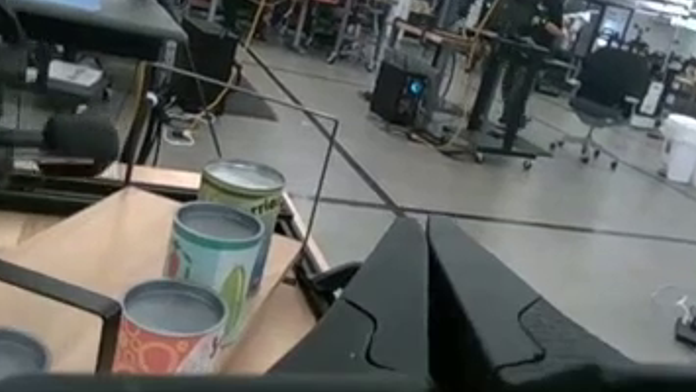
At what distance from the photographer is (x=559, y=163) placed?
516.2 cm

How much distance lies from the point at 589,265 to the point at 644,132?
231.7 cm

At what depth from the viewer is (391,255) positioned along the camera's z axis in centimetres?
8.9

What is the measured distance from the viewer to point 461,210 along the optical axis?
3.618 metres

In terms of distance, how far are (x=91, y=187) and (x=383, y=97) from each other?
4295 millimetres

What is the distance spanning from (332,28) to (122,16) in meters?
4.261

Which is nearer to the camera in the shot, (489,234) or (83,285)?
(83,285)

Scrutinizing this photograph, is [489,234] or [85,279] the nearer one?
[85,279]

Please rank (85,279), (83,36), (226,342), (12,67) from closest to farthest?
(12,67) < (226,342) < (85,279) < (83,36)

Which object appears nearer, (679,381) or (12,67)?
(679,381)

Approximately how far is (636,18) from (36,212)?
534.8 centimetres

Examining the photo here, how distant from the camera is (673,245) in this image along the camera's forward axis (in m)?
3.991

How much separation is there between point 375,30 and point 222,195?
16.263 ft

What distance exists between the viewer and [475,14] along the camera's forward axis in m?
5.035

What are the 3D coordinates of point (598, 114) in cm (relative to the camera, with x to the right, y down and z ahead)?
(197.8, -64.6, 493.8)

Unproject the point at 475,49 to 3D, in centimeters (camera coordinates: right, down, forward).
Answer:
(97.9, -112.4, 478.3)

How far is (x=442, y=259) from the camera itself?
0.087m

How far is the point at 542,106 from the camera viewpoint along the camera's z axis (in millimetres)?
5549

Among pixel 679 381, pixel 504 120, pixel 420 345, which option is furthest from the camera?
pixel 504 120

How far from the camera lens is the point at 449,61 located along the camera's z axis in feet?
16.045

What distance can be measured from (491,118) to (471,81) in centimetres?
33.5

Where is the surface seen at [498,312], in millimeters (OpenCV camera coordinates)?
(17, 13, 72)

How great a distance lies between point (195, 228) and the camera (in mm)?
455
